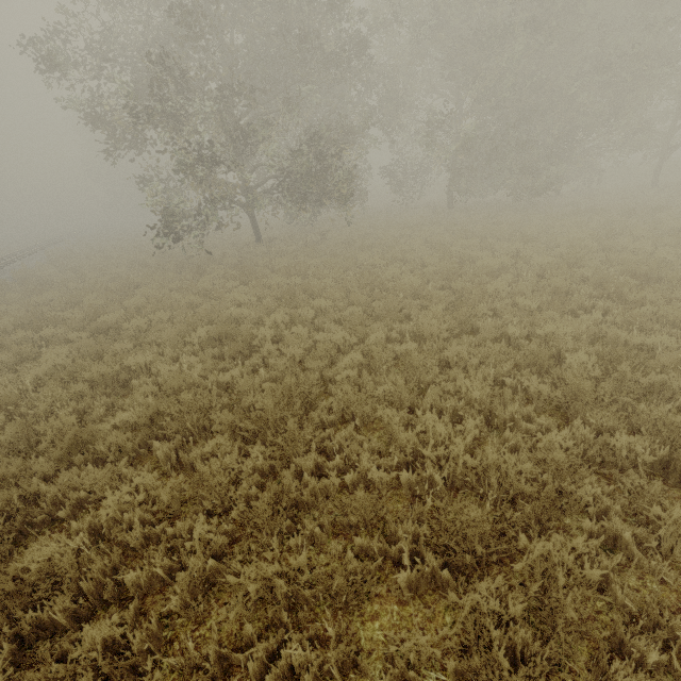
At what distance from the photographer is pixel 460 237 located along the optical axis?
14148 millimetres

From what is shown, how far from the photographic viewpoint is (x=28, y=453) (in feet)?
17.3

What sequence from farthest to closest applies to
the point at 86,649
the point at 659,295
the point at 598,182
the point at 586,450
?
the point at 598,182
the point at 659,295
the point at 586,450
the point at 86,649

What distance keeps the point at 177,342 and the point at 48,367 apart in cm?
263

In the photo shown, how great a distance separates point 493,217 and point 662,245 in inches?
365

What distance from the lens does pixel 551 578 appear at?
2824 millimetres

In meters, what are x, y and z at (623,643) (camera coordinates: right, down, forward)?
(2.08, 2.23, 2.51)

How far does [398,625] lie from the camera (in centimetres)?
287

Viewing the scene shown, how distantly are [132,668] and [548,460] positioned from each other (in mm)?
4235

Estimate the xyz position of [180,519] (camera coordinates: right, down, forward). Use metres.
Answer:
(-1.91, 2.13, 4.05)

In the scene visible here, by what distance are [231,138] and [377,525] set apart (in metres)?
15.7

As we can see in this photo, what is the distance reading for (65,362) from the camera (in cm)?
760

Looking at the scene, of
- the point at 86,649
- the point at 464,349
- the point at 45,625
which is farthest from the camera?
the point at 464,349

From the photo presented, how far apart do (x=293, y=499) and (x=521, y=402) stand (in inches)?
137

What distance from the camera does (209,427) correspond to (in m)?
5.19

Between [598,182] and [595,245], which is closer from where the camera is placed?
[595,245]

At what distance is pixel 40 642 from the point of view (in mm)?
3053

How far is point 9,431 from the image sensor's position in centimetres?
539

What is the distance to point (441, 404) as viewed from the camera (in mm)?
4980

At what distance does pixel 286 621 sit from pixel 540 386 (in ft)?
13.8

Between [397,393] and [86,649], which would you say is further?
[397,393]

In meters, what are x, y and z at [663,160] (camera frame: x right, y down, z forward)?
(20.88, -11.66, 22.02)
